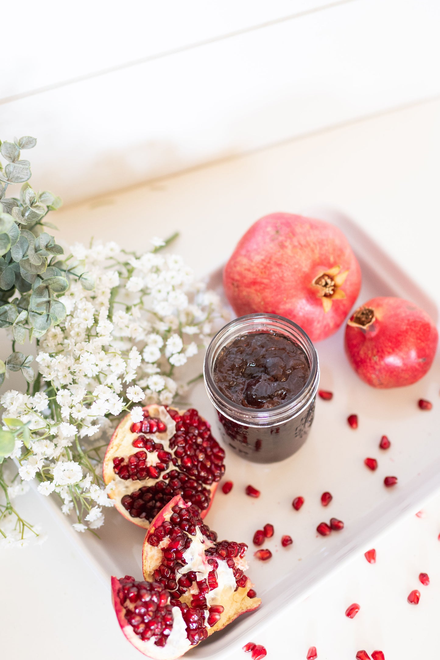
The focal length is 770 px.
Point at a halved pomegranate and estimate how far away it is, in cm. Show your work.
Location: (162, 463)
Edges: (109, 492), (214, 438)
Size in the image = √((214 − 109)² + (492 − 438)²) = 118 px
Actual size ≈ 7.6 cm
Depth = focal length × actual size ÷ size in the image = 770 × 7.6 ÷ 118 = 49.6 cm
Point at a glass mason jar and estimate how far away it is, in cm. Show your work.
Location: (265, 422)
Edges: (256, 315), (269, 461)
Size in the image = √((269 − 256)² + (461 − 315)²) = 147 px
Actual size ≈ 9.5 cm
Depth = focal length × actual size ÷ size in the image = 770 × 9.5 ÷ 147 = 49.8 cm
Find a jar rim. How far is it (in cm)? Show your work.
Location: (266, 412)
Edges: (260, 312), (262, 426)
Size in the image = √((262 − 260)² + (426 − 312)²) = 114 px
Actual size ≈ 7.2 cm
Depth = focal length × actual size ÷ size in the image = 770 × 7.2 ÷ 114 = 48.6 cm
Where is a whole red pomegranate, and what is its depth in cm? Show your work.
Location: (294, 272)
Edges: (232, 254), (357, 292)
Size in the image = √((357 − 232)² + (292 − 254)²) = 131 px
Actual size ≈ 9.2 cm
Depth = focal length × actual size ÷ size in the image = 770 × 9.2 ÷ 131 = 54.1 cm
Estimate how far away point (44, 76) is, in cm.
54.1
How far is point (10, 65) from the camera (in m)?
0.525
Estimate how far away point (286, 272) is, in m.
0.530
